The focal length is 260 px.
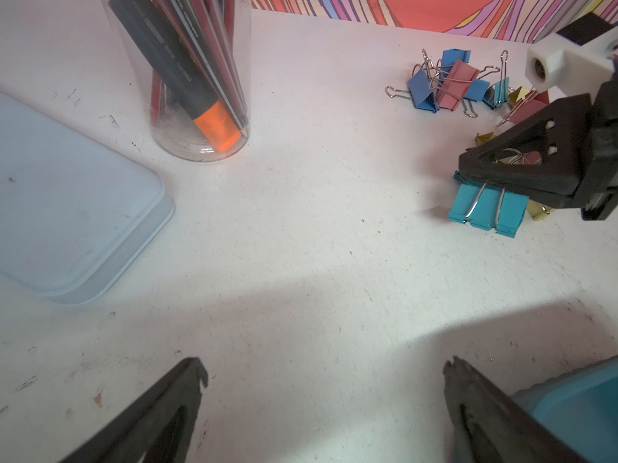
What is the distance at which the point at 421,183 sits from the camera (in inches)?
10.77

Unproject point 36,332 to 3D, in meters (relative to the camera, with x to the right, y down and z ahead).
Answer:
(-0.153, 0.053, 0.154)

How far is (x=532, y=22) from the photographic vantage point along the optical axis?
557mm

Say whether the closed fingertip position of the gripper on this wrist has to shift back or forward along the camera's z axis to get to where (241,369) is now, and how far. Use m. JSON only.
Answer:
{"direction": "forward", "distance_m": 0.068}

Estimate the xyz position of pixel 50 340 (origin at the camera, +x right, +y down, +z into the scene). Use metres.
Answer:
(-0.145, 0.057, 0.153)

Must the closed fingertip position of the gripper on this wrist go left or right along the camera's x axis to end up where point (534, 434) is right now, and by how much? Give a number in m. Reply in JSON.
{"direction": "right", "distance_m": 0.048}

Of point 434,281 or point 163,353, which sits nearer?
point 163,353

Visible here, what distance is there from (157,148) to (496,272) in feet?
1.061

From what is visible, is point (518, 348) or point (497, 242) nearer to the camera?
point (518, 348)

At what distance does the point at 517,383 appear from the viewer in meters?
0.192

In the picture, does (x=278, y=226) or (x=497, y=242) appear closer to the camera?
(x=278, y=226)

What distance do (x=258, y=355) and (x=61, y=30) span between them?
35.7cm

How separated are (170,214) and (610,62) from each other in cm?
34.3

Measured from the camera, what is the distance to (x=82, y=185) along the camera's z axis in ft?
0.544

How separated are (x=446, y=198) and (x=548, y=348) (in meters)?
0.150

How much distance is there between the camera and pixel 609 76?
18.0 centimetres

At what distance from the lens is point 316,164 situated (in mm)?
255

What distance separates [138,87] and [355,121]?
224mm

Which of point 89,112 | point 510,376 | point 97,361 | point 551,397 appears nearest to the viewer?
point 551,397

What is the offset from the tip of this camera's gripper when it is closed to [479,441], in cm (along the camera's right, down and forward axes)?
(4.7, 1.1, -1.9)

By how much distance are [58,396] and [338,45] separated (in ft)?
1.466

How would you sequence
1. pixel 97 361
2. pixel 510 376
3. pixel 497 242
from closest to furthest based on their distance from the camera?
1. pixel 97 361
2. pixel 510 376
3. pixel 497 242

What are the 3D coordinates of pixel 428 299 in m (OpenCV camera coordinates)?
(0.100, 0.053, 0.211)

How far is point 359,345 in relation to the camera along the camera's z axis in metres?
0.183

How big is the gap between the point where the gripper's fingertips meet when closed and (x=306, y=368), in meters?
0.082

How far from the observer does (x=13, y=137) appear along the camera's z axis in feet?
0.565

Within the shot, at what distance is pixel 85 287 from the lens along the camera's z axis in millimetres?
151
